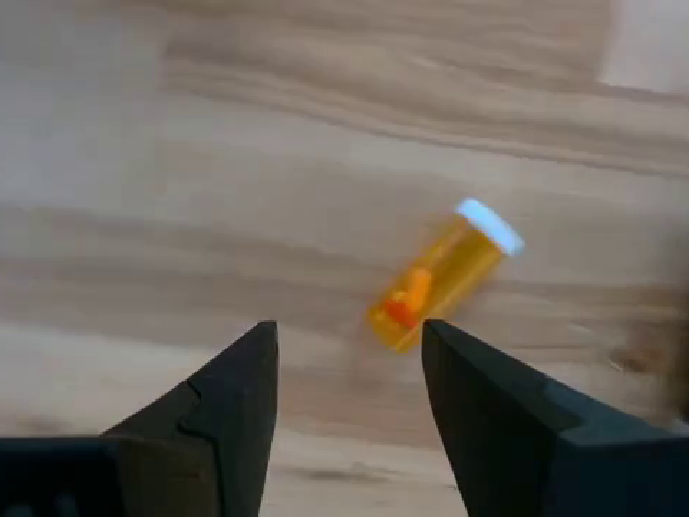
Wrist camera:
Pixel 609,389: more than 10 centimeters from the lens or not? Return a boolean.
true

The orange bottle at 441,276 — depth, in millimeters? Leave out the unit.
197

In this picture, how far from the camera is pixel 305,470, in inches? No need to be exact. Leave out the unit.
8

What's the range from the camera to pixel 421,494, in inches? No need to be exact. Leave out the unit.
9

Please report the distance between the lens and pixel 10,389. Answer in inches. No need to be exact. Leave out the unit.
8

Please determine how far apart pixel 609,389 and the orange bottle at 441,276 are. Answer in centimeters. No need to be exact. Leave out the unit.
10

